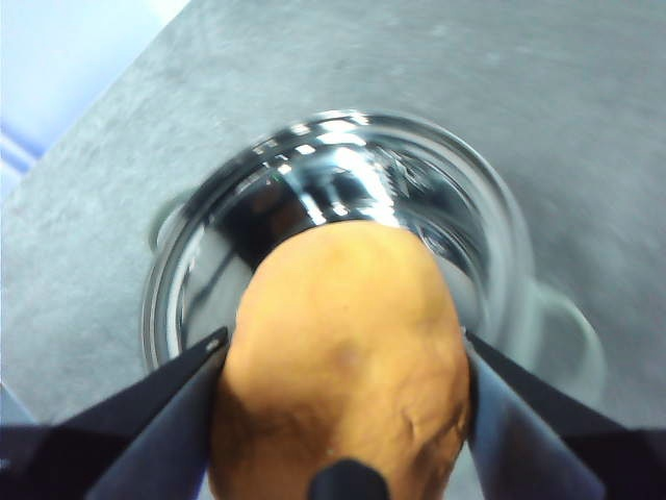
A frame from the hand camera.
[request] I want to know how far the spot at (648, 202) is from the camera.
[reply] Approximately 37.3 centimetres.
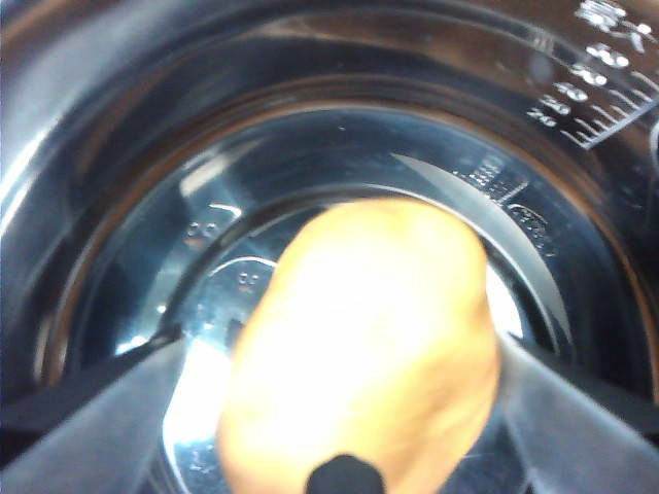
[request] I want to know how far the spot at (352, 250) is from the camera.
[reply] Approximately 9.5 centimetres.
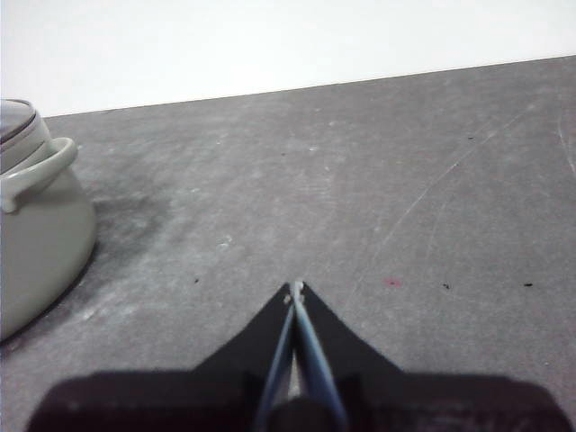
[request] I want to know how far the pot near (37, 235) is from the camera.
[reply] Approximately 29.7 centimetres.
